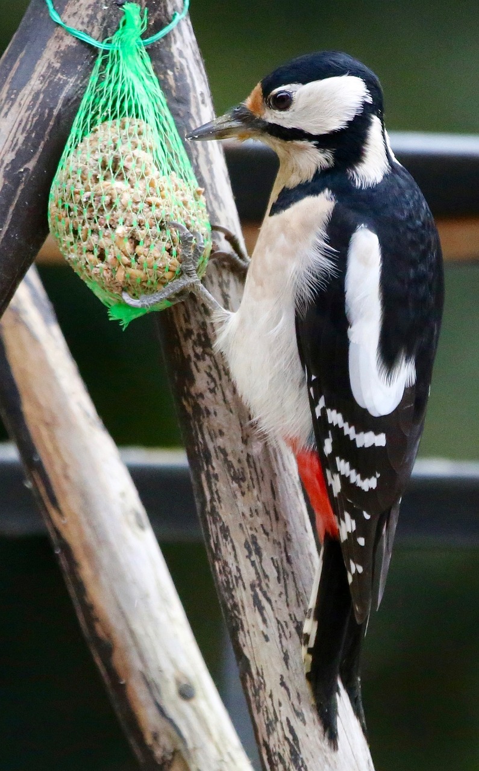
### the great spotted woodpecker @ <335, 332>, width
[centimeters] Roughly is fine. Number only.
7

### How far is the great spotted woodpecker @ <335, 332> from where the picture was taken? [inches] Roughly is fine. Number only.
16

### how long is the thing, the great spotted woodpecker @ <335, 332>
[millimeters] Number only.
210

